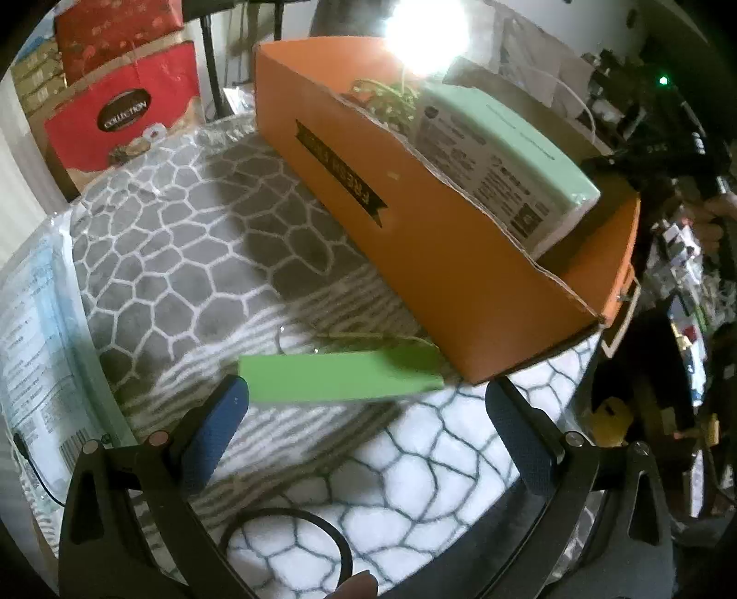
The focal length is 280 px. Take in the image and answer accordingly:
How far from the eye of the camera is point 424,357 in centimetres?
13.2

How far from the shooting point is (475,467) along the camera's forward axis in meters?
0.13

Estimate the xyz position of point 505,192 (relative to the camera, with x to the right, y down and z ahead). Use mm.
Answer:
(80, -60, 142)

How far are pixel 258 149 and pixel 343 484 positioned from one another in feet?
0.85

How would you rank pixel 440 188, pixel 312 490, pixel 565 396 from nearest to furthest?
pixel 440 188 < pixel 312 490 < pixel 565 396

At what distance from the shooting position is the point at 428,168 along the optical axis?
9.0 centimetres

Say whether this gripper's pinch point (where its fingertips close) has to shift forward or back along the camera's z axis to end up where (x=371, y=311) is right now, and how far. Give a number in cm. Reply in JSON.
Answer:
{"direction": "forward", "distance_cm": 3.3}

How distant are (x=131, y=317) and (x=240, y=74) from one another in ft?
3.39

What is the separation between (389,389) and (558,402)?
5.01 inches

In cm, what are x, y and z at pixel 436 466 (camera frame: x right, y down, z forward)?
(3.7, 8.8, 12.7)

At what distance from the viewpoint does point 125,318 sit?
13.4cm

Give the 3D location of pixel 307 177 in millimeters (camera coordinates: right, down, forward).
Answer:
(-43, -88, 194)

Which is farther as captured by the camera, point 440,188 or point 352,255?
point 352,255

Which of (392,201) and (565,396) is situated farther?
(565,396)

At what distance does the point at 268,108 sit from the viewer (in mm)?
185

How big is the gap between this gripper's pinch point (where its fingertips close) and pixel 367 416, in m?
0.03

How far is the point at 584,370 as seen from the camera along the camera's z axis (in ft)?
0.55

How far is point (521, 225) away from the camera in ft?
0.47

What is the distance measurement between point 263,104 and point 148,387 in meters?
0.23

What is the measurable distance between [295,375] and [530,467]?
0.10 meters

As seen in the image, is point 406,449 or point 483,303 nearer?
point 483,303

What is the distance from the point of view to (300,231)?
18.3cm

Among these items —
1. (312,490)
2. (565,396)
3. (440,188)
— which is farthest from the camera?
(565,396)

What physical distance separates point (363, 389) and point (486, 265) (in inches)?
2.84

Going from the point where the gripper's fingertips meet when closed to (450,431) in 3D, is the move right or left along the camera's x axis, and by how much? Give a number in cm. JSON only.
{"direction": "right", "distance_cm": 4.6}

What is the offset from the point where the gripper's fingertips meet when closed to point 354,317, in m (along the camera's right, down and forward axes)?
(-0.006, -0.023, 0.030)

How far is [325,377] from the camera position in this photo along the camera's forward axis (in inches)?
4.72
